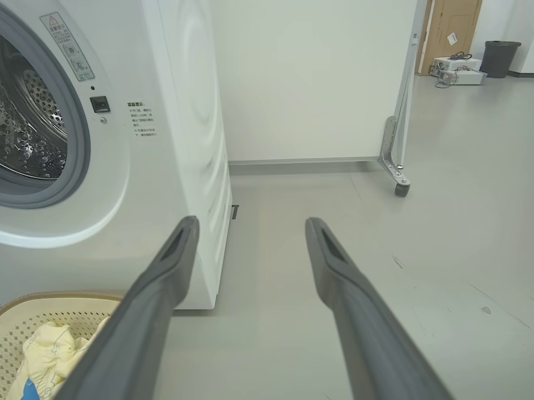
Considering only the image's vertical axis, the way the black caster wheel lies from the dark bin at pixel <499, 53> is down.
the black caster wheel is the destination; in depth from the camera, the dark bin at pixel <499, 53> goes closer
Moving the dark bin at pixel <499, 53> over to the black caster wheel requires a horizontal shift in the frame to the left.
